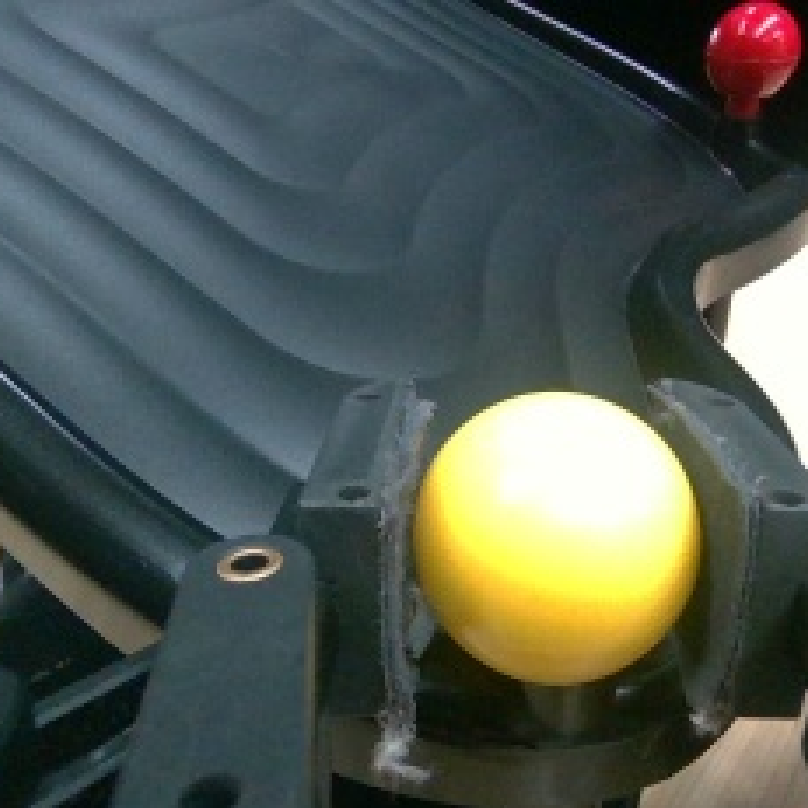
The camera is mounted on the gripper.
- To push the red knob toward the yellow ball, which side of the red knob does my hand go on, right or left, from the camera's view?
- right
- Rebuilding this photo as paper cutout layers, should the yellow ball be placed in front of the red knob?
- yes
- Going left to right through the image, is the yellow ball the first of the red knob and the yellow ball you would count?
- yes
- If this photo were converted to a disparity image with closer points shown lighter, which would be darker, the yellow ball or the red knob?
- the red knob
